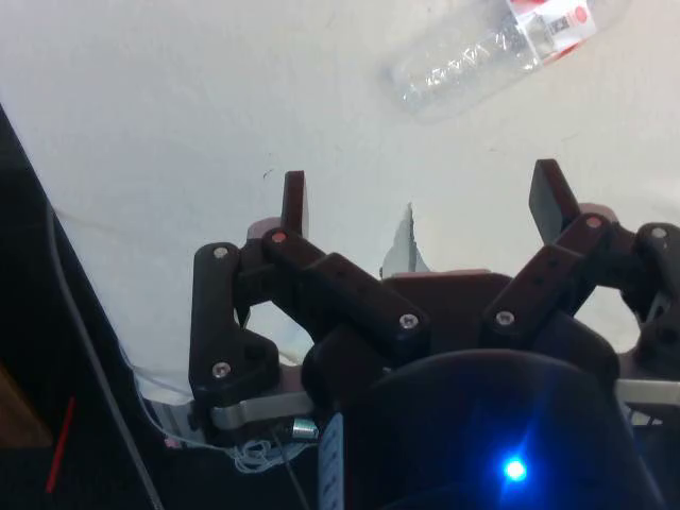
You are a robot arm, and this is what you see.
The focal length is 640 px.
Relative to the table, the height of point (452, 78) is 2.0 centimeters.
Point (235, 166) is 0.0 centimeters above the table.
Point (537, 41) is 5.7 centimeters above the table.
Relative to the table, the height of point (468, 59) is 3.2 centimeters.
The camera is 51.7 centimeters above the table.
